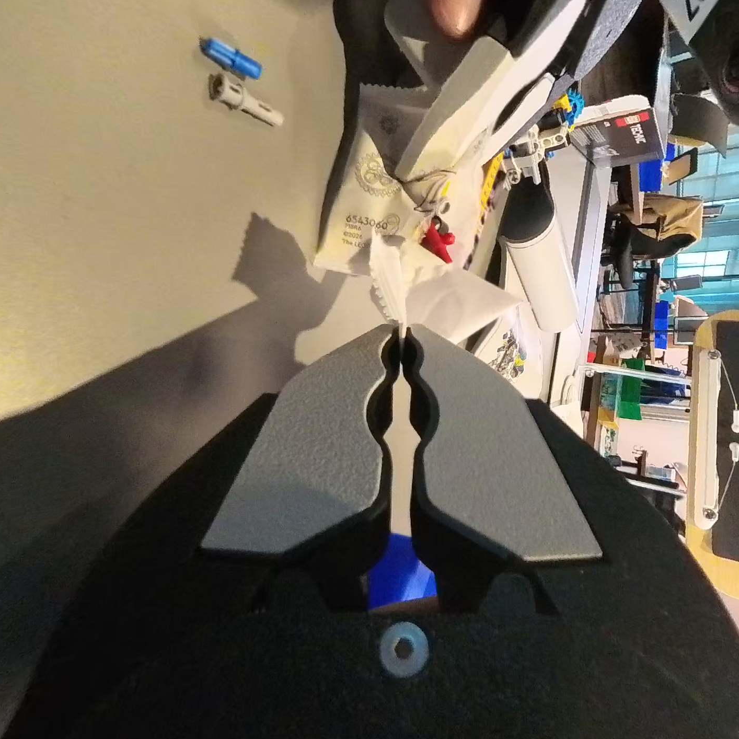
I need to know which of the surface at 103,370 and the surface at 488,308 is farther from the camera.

The more distant is the surface at 488,308.

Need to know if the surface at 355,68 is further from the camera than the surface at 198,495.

yes

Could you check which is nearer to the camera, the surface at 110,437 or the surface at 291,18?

The surface at 110,437 is nearer the lens.

